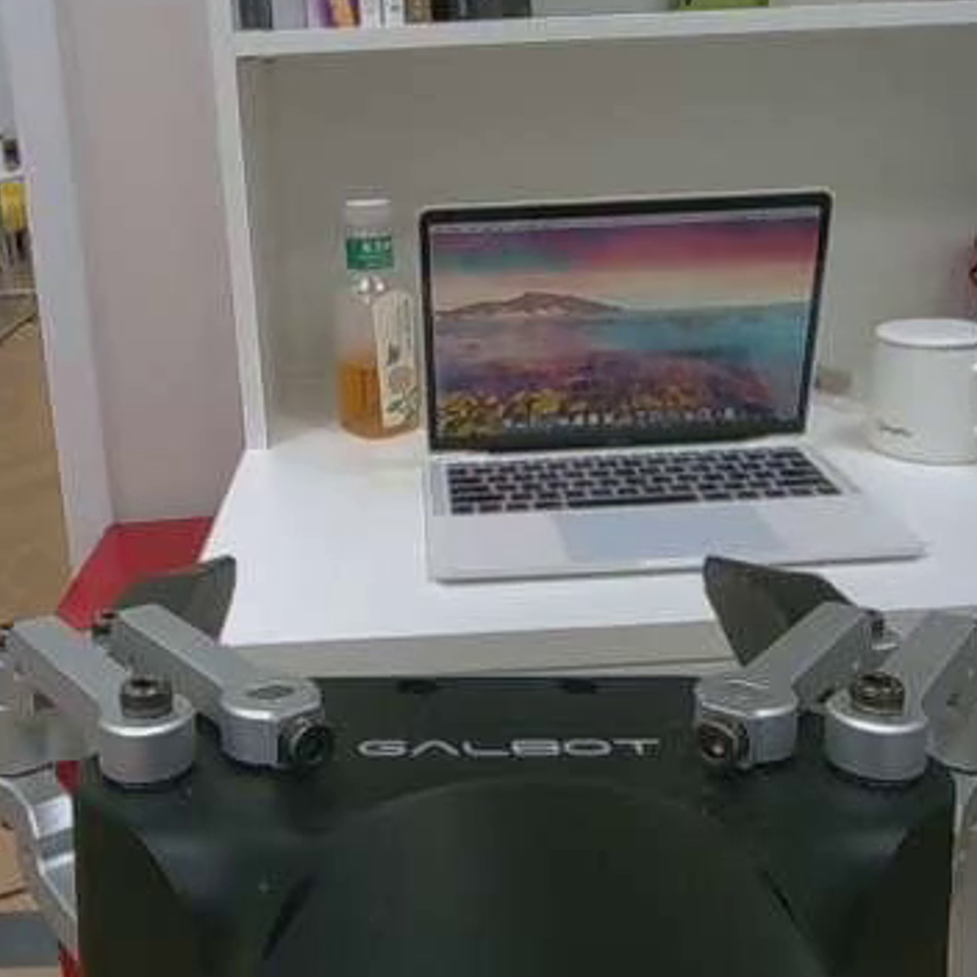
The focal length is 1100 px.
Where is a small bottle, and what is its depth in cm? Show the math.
Position in the image: (373, 315)
Opposite edges: (370, 200), (380, 435)
Size in pixels = √((380 - 370)² + (435 - 200)²) = 235 px
Physical size ≈ 20.5 cm
Depth = focal length · physical size / size in pixels = 1100 · 20.5 / 235 = 96.0 cm
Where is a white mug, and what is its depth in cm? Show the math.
Position in the image: (947, 401)
Opposite edges: (942, 461), (953, 320)
Size in pixels = √((953 - 942)² + (461 - 320)²) = 141 px
Physical size ≈ 10.6 cm
Depth = focal length · physical size / size in pixels = 1100 · 10.6 / 141 = 82.7 cm
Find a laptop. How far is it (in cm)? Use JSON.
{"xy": [620, 345], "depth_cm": 83.0}
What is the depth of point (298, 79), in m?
1.097
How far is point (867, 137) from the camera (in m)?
1.120
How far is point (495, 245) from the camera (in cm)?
79.5
